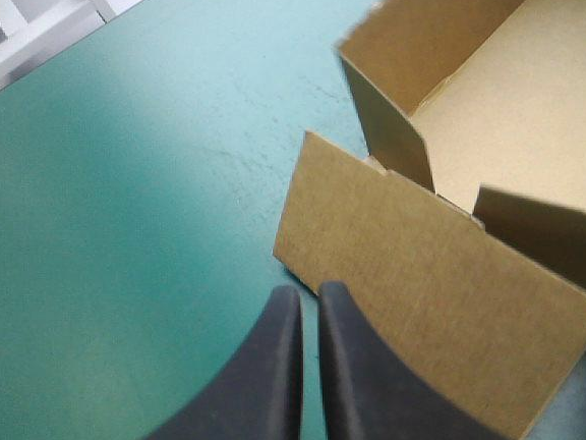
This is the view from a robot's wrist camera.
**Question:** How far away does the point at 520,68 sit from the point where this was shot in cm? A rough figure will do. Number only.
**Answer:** 40

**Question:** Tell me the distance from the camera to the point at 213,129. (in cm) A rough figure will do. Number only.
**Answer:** 46

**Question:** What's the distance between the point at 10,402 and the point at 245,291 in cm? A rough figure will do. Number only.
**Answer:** 19

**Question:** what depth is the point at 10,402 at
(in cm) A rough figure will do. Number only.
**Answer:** 38

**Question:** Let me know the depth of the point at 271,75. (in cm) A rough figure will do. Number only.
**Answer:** 48

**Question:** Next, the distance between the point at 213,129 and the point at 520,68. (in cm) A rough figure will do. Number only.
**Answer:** 27

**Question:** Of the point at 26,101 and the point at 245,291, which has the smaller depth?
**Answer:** point at 245,291

